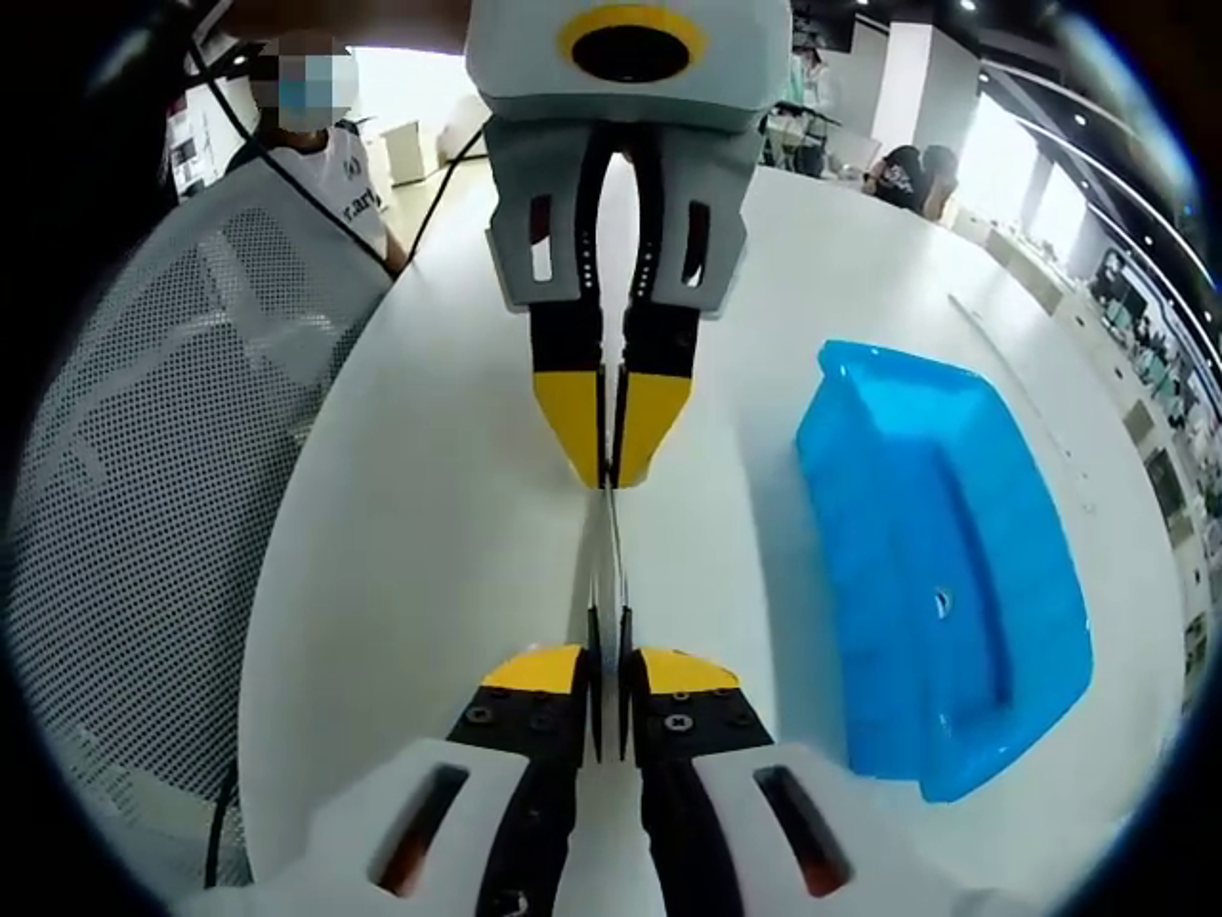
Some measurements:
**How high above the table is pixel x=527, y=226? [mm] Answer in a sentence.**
Measured up from the table, pixel x=527, y=226 is at 92 mm.

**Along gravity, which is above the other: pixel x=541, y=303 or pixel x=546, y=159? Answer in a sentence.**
The one that's higher is pixel x=546, y=159.

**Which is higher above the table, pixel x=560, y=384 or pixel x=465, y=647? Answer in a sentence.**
Of pixel x=560, y=384 and pixel x=465, y=647, pixel x=560, y=384 is higher.

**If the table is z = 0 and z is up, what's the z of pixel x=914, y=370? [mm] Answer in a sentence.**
Pixel x=914, y=370 is 49 mm above the table.

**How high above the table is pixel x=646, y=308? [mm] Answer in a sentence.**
Relative to the table, the height of pixel x=646, y=308 is 71 mm.

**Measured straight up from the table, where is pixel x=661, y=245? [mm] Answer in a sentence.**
Pixel x=661, y=245 is 88 mm above the table.

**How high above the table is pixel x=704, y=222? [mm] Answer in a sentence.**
Pixel x=704, y=222 is 96 mm above the table.

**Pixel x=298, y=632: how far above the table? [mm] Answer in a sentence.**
Relative to the table, the height of pixel x=298, y=632 is 0 mm.

